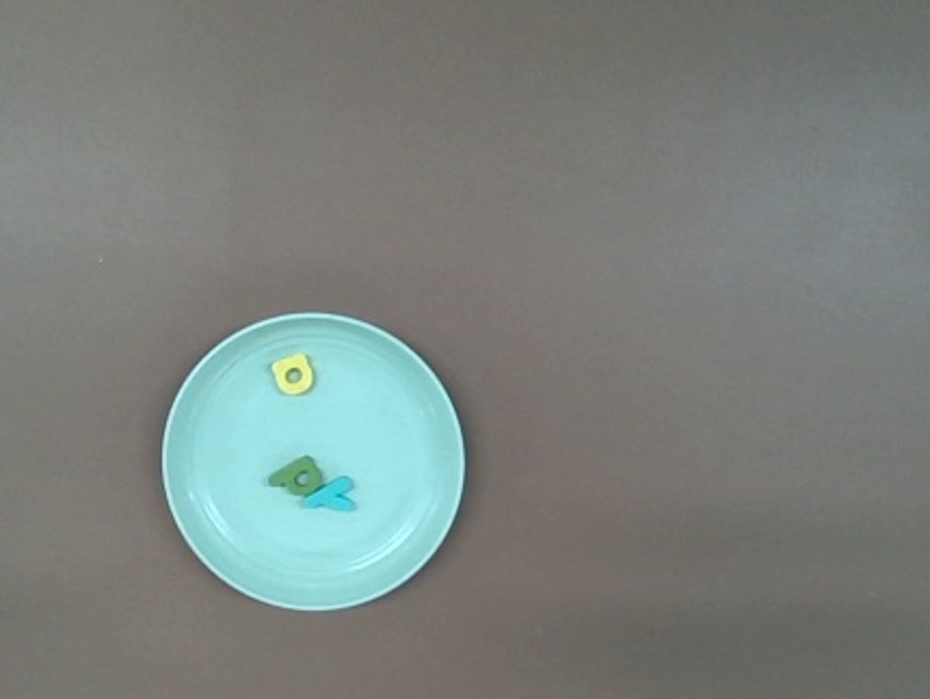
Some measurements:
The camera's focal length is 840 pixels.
[request] Width across the blue plate, please.
[reply] 0.198 meters.
[request] What's the z-distance of the blue plate from the camera?
[reply] 0.564 meters.
